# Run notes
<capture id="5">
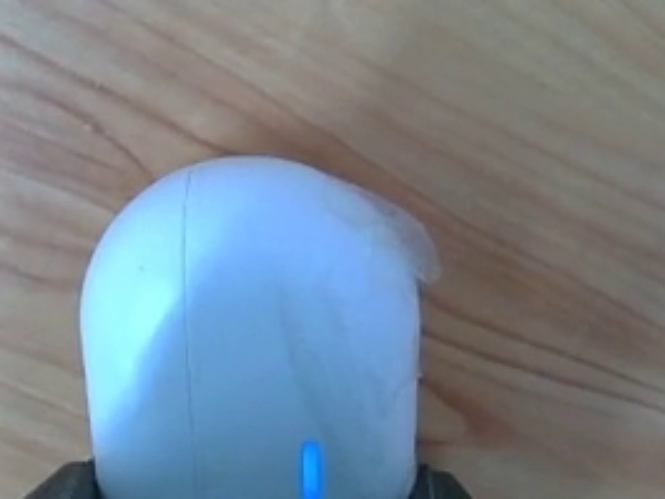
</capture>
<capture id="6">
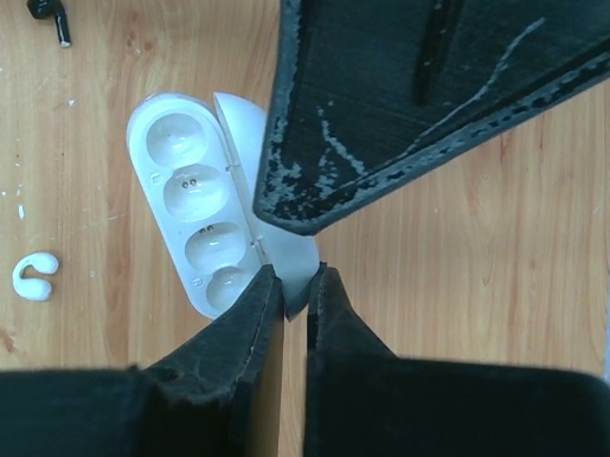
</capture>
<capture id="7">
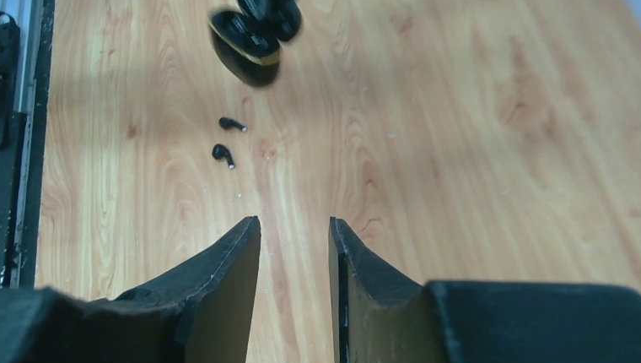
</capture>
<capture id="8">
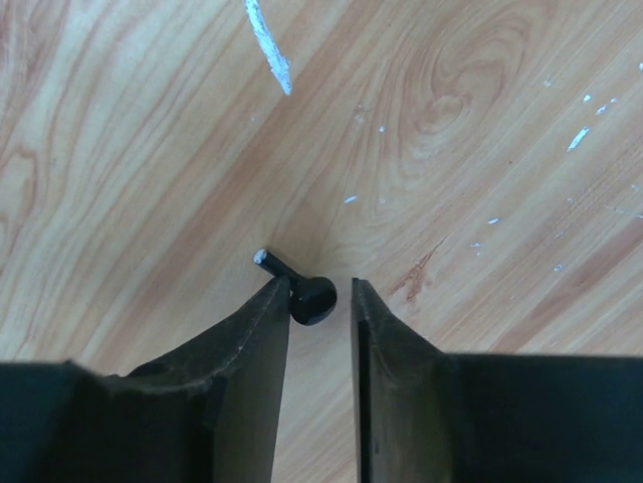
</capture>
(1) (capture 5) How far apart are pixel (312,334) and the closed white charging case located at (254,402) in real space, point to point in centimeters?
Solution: 1.0 centimeters
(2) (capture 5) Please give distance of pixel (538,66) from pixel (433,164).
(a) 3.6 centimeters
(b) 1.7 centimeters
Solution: (b) 1.7 centimeters
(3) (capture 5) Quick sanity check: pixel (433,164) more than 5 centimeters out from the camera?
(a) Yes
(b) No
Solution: (a) Yes
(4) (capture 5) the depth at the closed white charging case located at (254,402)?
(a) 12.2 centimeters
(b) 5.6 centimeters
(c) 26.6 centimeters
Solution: (a) 12.2 centimeters
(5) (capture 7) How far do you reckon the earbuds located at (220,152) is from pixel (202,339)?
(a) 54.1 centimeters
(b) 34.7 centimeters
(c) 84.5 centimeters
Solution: (b) 34.7 centimeters
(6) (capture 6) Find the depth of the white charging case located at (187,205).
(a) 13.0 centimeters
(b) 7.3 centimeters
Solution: (a) 13.0 centimeters
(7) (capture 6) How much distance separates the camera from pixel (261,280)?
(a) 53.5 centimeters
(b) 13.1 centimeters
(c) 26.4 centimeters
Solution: (b) 13.1 centimeters
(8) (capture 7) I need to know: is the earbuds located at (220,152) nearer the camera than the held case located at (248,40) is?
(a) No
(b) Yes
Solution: (a) No
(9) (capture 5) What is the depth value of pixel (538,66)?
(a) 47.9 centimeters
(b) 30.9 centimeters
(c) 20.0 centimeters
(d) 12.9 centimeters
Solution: (d) 12.9 centimeters
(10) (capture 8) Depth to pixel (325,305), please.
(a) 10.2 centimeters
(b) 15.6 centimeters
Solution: (b) 15.6 centimeters
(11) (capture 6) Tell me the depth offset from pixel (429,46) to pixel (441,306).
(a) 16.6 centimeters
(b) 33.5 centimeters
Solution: (b) 33.5 centimeters
